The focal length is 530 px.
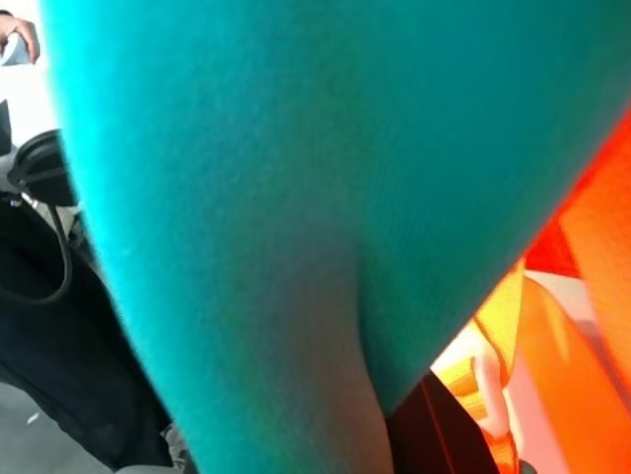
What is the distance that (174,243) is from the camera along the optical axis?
52 mm

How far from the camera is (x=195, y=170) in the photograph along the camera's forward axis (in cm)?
5.1

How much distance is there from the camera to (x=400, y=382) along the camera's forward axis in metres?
0.064

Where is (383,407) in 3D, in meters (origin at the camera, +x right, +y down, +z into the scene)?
(0.008, 0.021, 0.065)

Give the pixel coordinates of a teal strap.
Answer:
(242, 243)

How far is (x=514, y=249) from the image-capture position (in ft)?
0.216

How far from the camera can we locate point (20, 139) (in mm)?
293

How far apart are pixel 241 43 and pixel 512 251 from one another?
0.130 ft

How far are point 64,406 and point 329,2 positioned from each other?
0.842 meters

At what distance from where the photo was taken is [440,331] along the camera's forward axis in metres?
0.063

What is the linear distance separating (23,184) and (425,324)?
0.300m

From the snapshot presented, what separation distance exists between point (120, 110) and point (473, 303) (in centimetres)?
4.5

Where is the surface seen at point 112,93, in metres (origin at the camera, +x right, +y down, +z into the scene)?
(-0.020, -0.014, 0.050)

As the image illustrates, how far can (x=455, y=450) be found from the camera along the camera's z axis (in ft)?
0.217

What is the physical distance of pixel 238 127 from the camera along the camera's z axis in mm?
51
